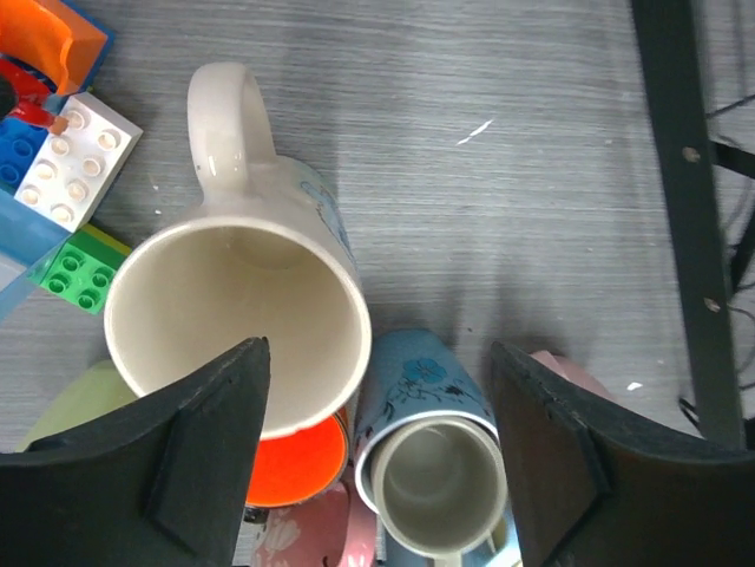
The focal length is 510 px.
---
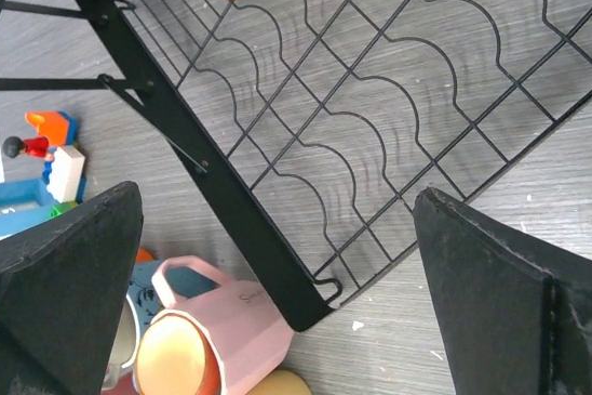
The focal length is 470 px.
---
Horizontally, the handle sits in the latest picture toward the left.
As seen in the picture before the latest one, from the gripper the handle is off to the left.
